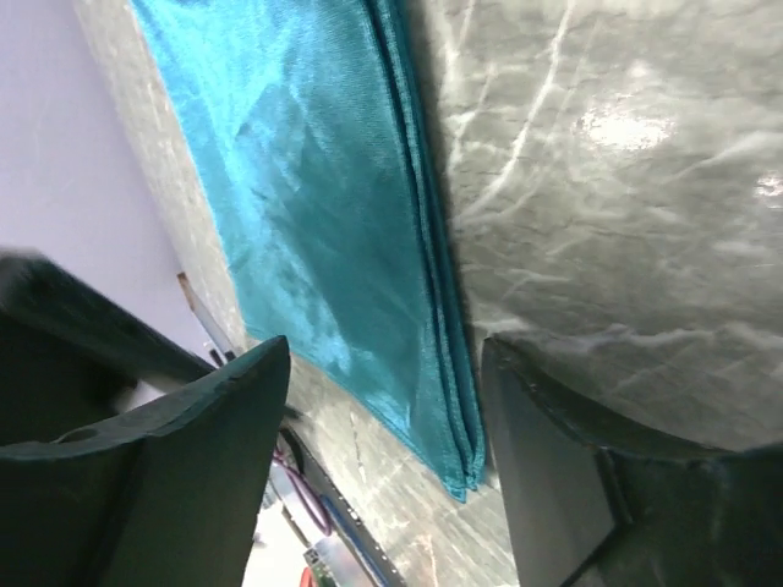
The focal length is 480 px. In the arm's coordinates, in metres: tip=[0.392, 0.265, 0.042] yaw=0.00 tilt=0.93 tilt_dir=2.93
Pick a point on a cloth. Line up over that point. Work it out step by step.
Cloth: at (291, 92)
Spot straight below the gripper: (440, 319)
Offset right in the image ≈ -0.085 m
Offset up in the image ≈ 0.052 m
Image right, in the arm's axes = (cos(yaw), sin(yaw)) = (cos(0.00), sin(0.00)) = (1.000, 0.000)
Image up, in the arm's axes = (-sin(yaw), cos(yaw)) = (0.000, 1.000)
Move = offset right · image right + offset up · image up = -0.085 · (1.000, 0.000) + 0.052 · (0.000, 1.000) = (-0.085, 0.052) m
Target = tip + move = (0.392, 0.265) + (-0.085, 0.052) = (0.307, 0.317) m
Length of the move = √((-0.085)² + 0.052²) = 0.100 m
Lined up before moving (within 0.02 m)? 0.100 ≥ 0.02, so no
